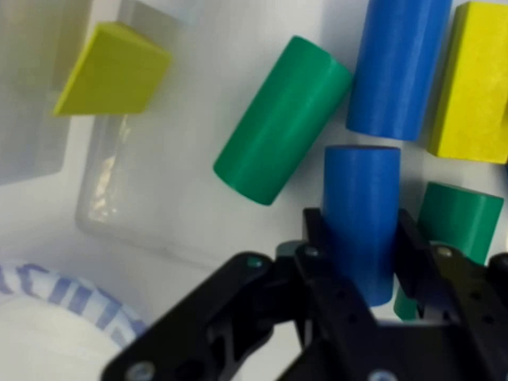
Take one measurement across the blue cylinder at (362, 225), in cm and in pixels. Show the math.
True size: about 2.6 cm
Edges: (326, 224), (395, 227)
Size in pixels = sqrt((395 - 326)^2 + (227 - 224)^2) = 69 px
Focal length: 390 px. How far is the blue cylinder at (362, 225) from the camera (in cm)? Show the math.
Depth = focal length * true size / size in pixels = 390 * 2.6 / 69 = 14.7 cm
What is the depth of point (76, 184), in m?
0.18
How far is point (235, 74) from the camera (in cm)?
17.1
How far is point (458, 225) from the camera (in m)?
0.16
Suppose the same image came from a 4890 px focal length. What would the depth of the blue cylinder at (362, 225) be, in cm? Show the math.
Depth = focal length * true size / size in pixels = 4890 * 2.6 / 69 = 184.3 cm
